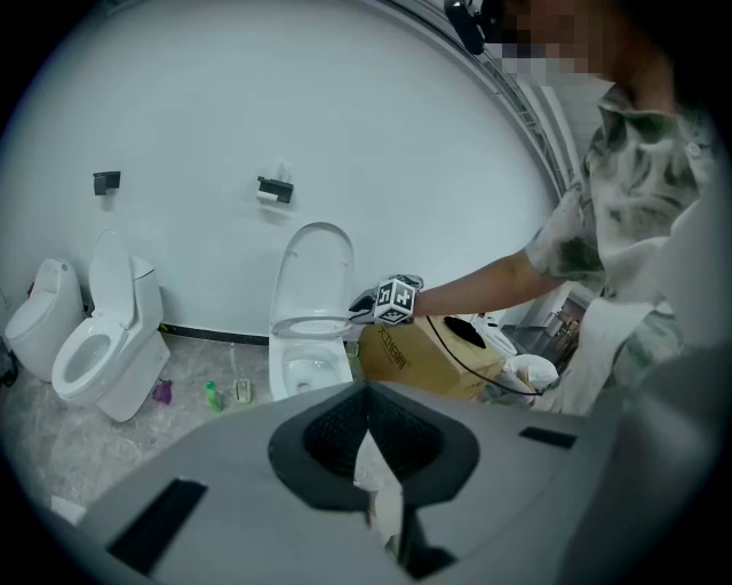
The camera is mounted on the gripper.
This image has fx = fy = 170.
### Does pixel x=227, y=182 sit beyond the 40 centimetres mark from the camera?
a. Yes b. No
a.

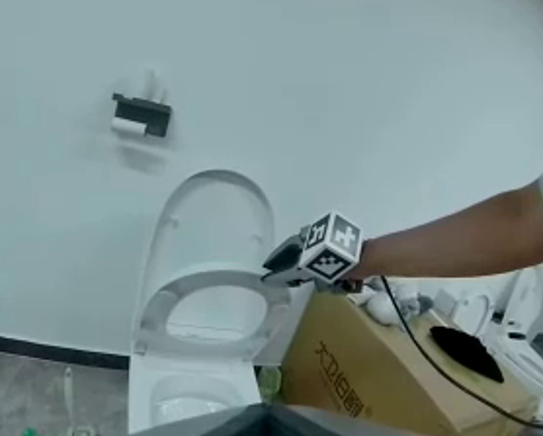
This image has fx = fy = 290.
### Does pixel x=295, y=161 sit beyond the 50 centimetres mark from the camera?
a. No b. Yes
b.

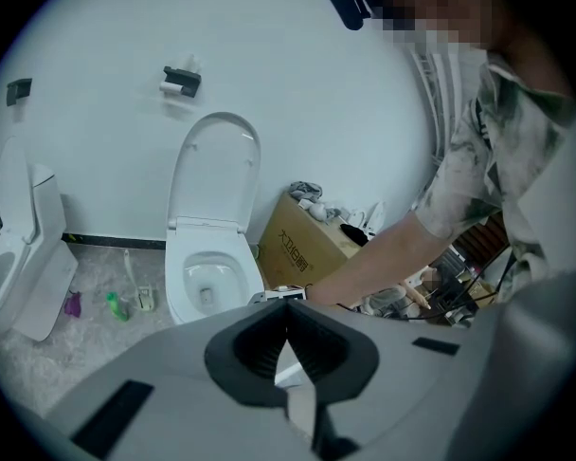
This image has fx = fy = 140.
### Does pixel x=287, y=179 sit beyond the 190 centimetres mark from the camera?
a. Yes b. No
b.

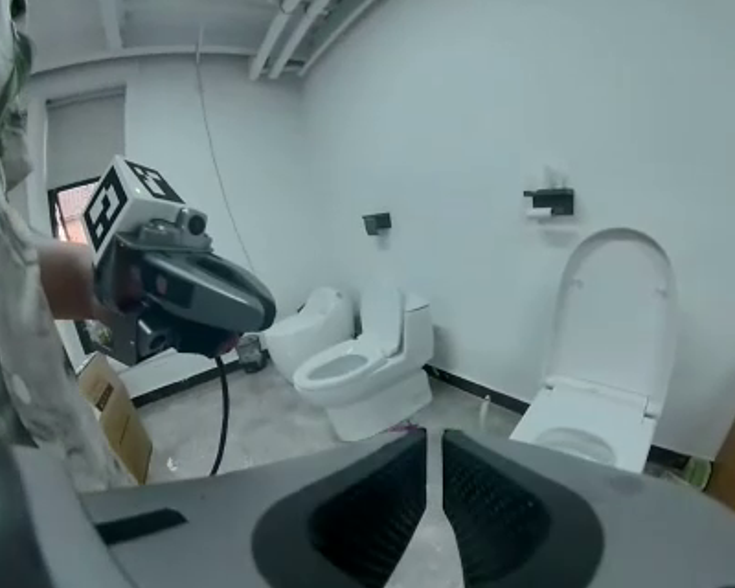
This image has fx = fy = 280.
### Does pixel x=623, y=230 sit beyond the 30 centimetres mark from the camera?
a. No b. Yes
b.

